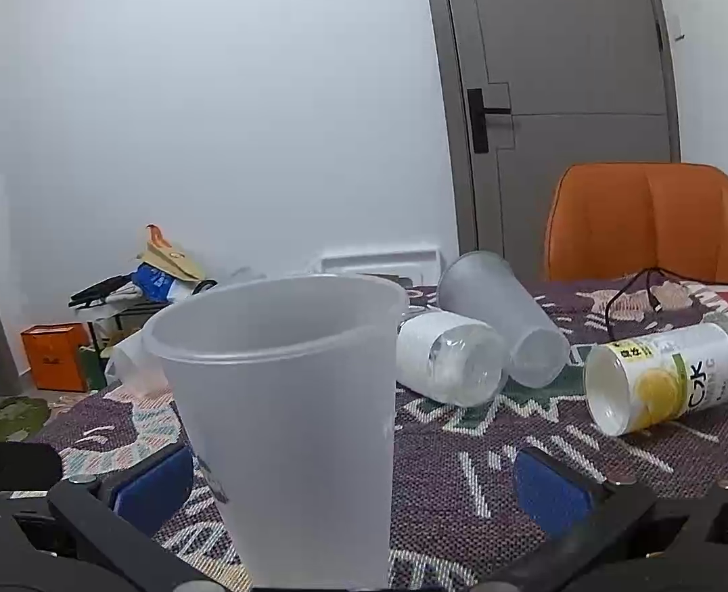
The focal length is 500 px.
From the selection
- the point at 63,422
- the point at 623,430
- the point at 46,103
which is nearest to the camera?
the point at 623,430

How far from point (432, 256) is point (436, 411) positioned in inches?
60.58

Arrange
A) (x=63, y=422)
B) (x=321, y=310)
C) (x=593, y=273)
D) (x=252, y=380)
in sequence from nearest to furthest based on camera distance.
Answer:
1. (x=252, y=380)
2. (x=321, y=310)
3. (x=63, y=422)
4. (x=593, y=273)

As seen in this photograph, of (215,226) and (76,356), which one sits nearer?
(215,226)

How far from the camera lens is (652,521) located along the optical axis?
0.244 ft

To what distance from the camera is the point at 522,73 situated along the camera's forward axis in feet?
5.377

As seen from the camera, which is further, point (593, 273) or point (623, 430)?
point (593, 273)

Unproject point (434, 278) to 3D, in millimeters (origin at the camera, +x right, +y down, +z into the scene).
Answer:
(264, -67, 1880)

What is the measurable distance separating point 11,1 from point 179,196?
1.605 metres

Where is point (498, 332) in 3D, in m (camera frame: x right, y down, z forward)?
(0.109, 0.028, 0.397)

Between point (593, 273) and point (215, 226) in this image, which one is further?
point (215, 226)

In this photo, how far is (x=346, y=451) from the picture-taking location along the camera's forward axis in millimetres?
144

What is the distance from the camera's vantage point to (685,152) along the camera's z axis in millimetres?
1524

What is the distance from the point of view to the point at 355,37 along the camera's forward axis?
172.3cm

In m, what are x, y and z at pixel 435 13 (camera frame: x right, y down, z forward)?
(0.265, -1.037, 1.632)

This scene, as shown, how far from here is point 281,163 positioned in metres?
1.912

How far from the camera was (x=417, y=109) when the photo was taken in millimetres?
1763

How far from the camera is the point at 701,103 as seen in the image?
4.353 ft

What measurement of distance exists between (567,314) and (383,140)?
143.6 cm

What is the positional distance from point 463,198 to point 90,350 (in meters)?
1.778

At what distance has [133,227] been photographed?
2087 mm

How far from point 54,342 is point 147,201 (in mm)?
890

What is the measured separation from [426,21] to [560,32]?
1.614 ft
